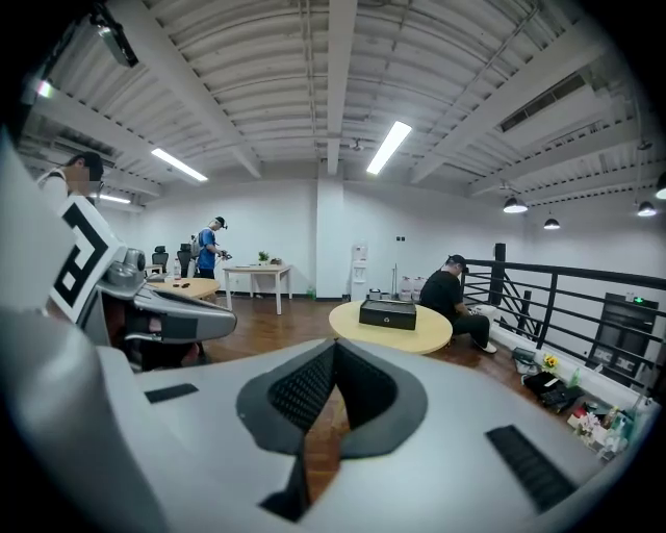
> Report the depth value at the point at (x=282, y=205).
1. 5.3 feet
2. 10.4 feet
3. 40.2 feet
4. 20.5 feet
2
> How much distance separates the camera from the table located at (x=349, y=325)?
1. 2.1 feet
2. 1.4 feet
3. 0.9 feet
1
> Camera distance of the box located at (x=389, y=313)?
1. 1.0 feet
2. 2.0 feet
2
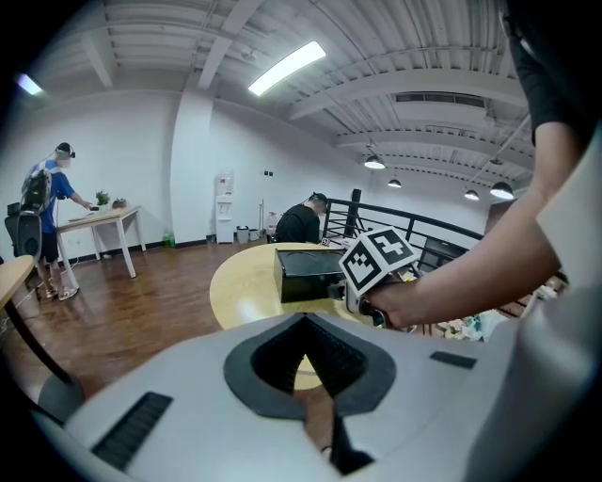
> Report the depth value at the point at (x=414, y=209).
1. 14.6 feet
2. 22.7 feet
1
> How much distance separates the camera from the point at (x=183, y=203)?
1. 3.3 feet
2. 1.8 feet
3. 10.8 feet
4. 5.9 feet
4
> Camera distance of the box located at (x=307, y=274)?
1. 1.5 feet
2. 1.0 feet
2
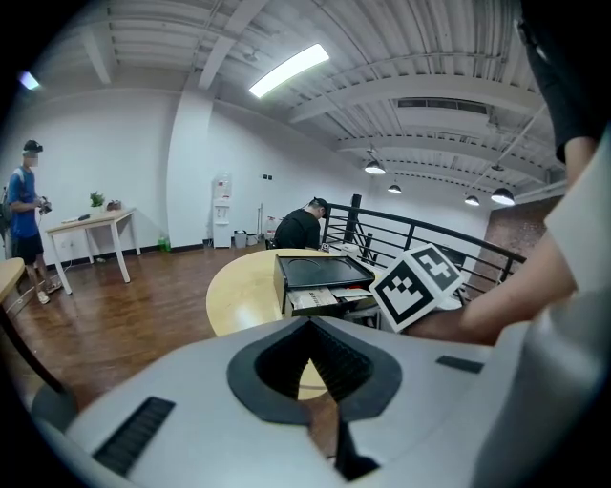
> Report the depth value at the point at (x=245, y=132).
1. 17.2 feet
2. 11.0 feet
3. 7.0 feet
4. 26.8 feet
3
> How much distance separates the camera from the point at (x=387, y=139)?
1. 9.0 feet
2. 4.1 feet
1
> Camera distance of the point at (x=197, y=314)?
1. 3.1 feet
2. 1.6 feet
1
